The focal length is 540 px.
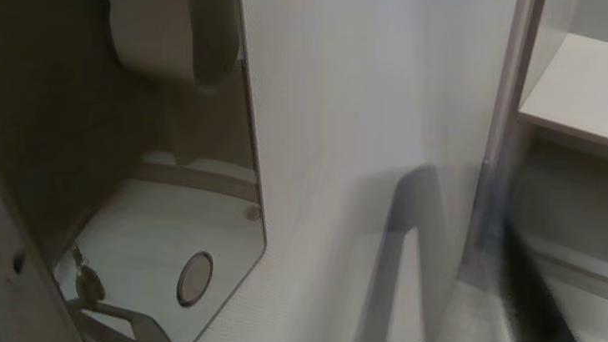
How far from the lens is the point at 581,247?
1174mm

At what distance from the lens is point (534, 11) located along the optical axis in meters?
0.89

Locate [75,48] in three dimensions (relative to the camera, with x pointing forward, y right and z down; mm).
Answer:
(99, -38, -20)

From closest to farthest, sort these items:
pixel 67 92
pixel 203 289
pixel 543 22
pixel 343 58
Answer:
pixel 67 92 < pixel 203 289 < pixel 343 58 < pixel 543 22

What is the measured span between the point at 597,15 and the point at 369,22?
1.23 metres

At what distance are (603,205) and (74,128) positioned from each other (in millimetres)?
1425

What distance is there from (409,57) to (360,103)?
82 millimetres

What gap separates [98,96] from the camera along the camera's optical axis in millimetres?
105

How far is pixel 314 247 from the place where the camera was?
0.29m

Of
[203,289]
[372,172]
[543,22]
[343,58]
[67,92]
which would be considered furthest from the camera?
[543,22]

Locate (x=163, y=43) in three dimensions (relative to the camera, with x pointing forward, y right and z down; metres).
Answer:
(0.099, -0.023, -0.022)

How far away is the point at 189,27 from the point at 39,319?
64 millimetres

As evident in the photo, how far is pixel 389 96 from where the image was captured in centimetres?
33.5

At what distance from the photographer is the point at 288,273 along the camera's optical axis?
0.895ft

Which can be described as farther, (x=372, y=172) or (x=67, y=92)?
(x=372, y=172)

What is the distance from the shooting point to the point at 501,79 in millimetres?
938

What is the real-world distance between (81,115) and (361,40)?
19.6 centimetres

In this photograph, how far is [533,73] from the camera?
101.7 cm

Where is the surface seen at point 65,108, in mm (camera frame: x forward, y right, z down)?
(100, -40, -10)

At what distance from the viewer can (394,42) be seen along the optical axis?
1.057 feet

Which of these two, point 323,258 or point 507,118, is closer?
point 323,258

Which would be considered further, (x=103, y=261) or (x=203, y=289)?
(x=203, y=289)

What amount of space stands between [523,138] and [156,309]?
3.693 ft
